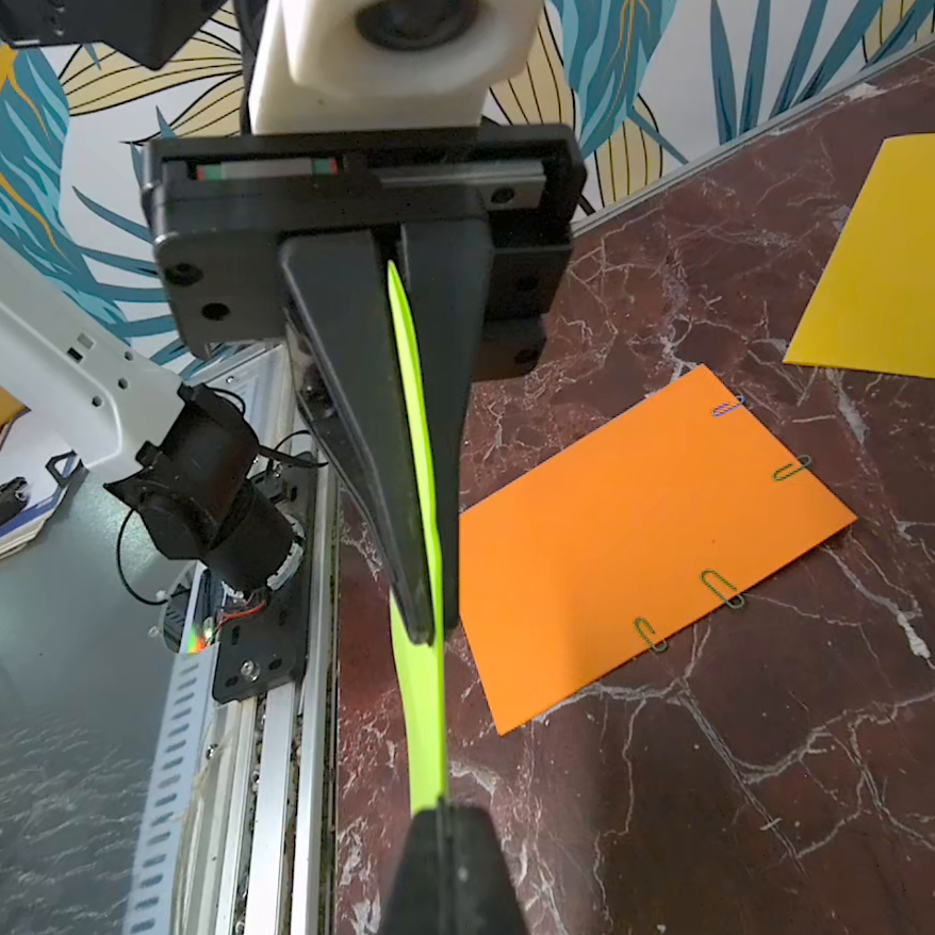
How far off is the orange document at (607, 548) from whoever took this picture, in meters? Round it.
About 0.42 meters.

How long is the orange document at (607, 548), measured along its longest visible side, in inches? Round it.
close to 8 inches

